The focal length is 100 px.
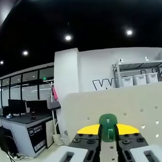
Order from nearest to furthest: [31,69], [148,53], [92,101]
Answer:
1. [92,101]
2. [148,53]
3. [31,69]

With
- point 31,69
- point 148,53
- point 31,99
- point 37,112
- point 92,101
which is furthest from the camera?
point 31,69

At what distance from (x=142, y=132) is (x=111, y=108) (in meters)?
0.07

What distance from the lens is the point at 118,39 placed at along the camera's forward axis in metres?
2.66

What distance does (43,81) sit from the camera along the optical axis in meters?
3.49

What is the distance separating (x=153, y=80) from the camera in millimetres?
1714

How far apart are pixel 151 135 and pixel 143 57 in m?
3.09

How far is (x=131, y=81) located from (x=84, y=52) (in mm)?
1691

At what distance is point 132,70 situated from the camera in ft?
7.91

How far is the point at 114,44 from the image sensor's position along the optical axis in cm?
272.4

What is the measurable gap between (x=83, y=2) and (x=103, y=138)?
2.35m

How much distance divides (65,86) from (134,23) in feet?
8.45

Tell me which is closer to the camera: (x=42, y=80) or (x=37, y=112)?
(x=37, y=112)

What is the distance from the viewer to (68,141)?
6.401 feet

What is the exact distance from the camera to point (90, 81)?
2645 millimetres

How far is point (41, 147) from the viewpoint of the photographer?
156.2cm

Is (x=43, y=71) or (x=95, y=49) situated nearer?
(x=95, y=49)

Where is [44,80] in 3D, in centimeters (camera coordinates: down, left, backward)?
(-3.9, 143.0, -348.6)

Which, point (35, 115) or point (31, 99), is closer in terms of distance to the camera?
point (35, 115)

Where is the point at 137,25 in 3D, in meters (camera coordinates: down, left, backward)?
(-1.628, -1.525, -2.009)

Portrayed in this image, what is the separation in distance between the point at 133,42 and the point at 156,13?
1343 millimetres

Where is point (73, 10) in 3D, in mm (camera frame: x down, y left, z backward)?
(-1675, 315, -1819)

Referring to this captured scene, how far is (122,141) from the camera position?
0.191 ft
